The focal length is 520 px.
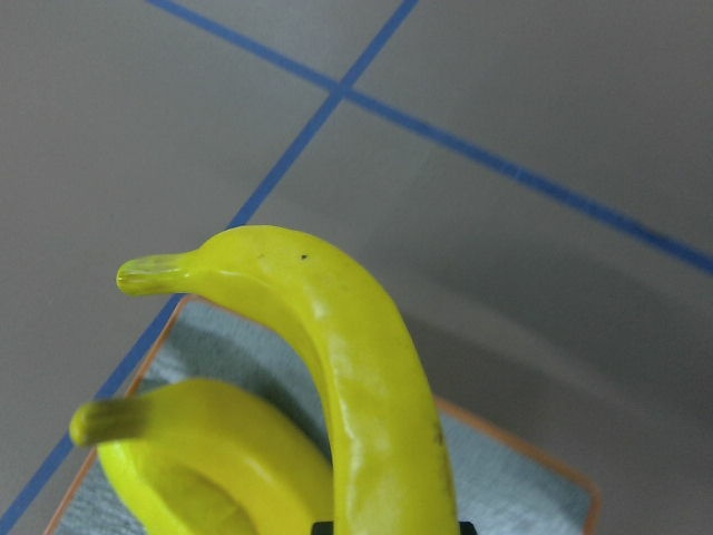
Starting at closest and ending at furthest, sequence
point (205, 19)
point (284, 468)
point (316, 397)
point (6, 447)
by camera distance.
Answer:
point (284, 468)
point (316, 397)
point (6, 447)
point (205, 19)

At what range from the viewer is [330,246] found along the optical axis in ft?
0.55

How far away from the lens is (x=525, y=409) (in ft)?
0.97

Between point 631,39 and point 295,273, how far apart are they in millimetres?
343

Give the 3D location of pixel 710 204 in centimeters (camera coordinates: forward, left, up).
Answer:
(32.1, -22.1, 4.1)

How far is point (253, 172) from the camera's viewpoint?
1.222 feet

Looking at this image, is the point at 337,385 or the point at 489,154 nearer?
the point at 337,385

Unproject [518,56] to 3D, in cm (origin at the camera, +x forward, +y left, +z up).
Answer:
(37.6, -11.8, 15.5)

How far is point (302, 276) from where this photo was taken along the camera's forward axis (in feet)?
0.52

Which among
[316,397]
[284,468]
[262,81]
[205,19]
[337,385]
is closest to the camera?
[337,385]

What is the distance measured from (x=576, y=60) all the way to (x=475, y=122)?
0.09 metres

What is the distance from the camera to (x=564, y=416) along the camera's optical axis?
29.2cm

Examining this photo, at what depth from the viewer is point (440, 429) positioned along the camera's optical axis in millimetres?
131

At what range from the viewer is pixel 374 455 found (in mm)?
122

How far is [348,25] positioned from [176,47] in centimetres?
14.2

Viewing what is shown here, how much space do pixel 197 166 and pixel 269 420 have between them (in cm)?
20.3

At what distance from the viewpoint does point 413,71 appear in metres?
0.38

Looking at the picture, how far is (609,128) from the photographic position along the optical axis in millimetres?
347

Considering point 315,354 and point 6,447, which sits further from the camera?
point 6,447

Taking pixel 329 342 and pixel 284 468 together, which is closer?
pixel 329 342

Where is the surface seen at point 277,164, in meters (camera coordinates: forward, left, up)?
(0.372, 0.056, 0.076)
